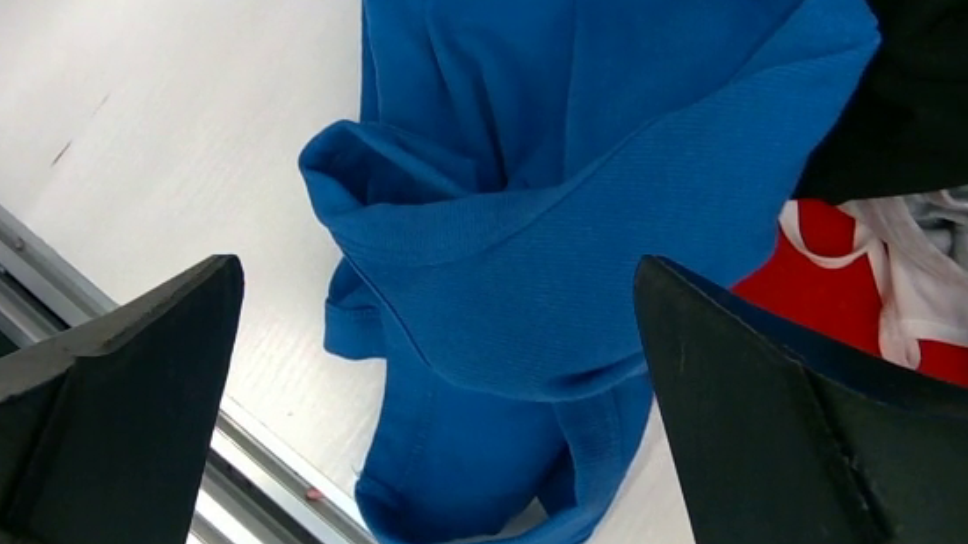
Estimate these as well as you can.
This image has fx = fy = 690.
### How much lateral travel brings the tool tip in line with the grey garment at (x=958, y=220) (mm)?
right 182mm

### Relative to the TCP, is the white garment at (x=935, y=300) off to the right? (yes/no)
yes

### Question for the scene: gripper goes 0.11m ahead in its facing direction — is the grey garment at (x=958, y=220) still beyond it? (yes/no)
no

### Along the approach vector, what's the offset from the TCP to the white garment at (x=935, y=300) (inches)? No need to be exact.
2in

